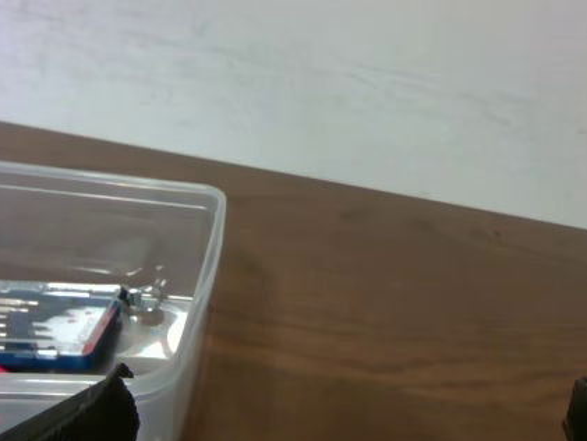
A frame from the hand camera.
Query: Estimate the distance between the fingertips and the container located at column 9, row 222. [centimeters]
Result: approximately 34.2 centimetres
